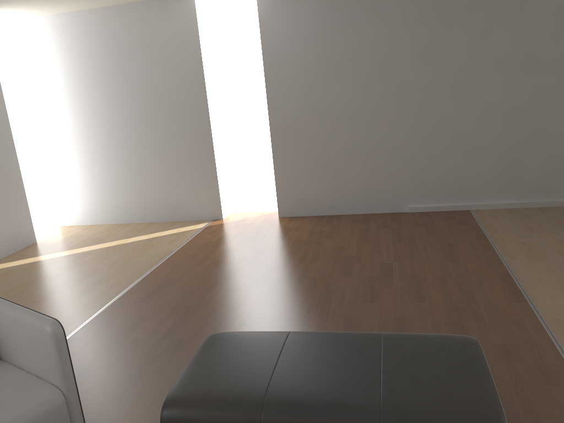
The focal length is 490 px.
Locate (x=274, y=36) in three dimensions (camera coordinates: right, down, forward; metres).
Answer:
(-0.09, -1.91, 5.32)

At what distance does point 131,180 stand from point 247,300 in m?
3.19

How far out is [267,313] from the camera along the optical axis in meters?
3.34

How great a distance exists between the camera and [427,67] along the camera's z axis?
509cm

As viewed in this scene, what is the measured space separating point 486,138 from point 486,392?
3933 millimetres

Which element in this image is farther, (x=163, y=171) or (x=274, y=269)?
(x=163, y=171)

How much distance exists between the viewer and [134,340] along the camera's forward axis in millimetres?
3153

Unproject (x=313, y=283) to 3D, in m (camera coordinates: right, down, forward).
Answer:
(0.24, 0.56, 3.77)

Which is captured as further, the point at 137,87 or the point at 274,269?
the point at 137,87

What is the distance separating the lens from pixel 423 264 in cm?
395

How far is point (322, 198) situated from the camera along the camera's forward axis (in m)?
5.68

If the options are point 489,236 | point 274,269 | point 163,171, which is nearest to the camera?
point 274,269

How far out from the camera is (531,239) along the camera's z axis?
427cm

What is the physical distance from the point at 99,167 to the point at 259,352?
4.71m

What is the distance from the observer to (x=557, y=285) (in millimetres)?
3339

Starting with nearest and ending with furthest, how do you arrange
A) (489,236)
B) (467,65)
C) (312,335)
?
(312,335)
(489,236)
(467,65)

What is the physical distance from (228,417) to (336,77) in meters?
4.20

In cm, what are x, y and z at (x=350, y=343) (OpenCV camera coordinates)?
(31, 59, 218)

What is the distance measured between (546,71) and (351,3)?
81.8 inches

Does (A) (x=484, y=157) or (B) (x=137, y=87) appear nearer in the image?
(A) (x=484, y=157)

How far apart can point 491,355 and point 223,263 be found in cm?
247

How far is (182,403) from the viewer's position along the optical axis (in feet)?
6.26

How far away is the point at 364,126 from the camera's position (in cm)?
538
